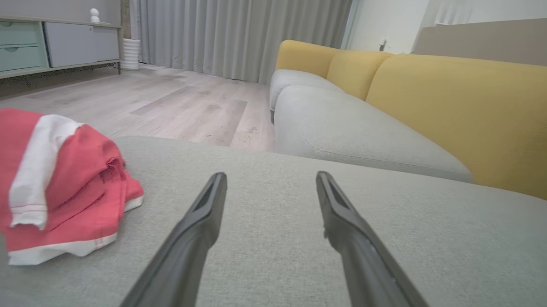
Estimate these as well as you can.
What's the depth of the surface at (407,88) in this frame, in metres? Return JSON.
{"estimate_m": 1.197}

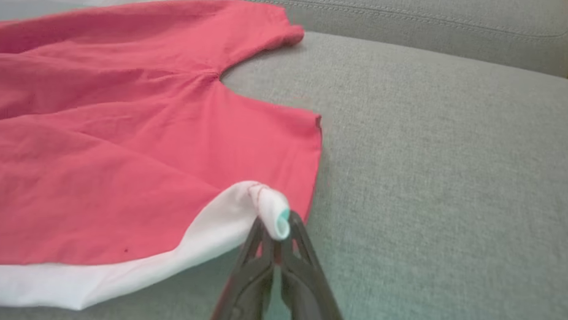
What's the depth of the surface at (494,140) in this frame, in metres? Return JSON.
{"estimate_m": 0.209}

